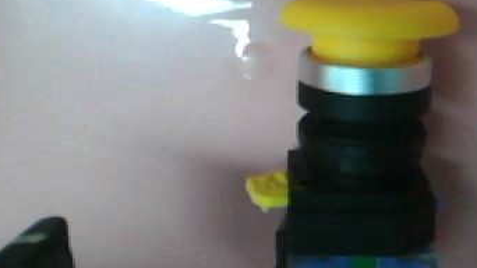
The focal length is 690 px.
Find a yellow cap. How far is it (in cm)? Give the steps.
Location: (359, 28)
Endpoints: (300, 30), (456, 30)
Apparent size = 456 - 300 = 156 px
True size ≈ 3.3 cm
Distance = focal length × true size / apparent size = 690 × 3.3 / 156 = 14.6 cm
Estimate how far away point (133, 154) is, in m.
0.172
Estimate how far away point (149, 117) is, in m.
0.171
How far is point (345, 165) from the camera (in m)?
0.144
